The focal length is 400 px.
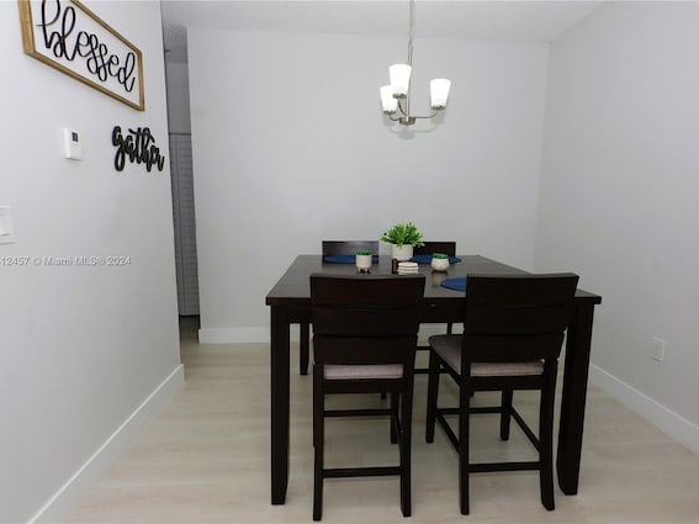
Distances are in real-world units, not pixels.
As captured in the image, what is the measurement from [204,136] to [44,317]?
223cm

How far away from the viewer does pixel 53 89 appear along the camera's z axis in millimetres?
1572

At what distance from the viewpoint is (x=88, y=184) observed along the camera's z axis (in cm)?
180

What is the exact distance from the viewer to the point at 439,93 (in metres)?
2.20

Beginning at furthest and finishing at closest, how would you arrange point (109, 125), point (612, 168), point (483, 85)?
point (483, 85)
point (612, 168)
point (109, 125)

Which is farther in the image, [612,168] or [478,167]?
[478,167]

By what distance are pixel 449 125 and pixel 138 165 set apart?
2.46m

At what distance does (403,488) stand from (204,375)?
1.87m

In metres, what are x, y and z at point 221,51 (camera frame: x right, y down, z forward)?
(-1.03, -1.71, 3.28)

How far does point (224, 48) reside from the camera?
10.8 ft

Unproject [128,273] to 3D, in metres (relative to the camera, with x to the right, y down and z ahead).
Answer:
(-1.15, 0.06, 2.14)

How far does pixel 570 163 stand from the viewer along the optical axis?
3094mm

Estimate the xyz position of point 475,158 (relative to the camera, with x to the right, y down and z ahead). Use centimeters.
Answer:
(113, -92, 352)

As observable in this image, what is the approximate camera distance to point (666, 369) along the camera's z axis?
2.21 m

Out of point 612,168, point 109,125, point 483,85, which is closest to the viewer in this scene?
point 109,125

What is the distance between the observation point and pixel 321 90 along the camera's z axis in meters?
3.36

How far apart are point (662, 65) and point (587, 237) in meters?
1.16

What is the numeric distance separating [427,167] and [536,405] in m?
2.09

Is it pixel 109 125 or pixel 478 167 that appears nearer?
pixel 109 125

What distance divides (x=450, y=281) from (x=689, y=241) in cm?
136

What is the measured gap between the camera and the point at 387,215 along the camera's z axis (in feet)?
11.6

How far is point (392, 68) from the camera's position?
2011mm

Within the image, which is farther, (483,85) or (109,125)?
(483,85)
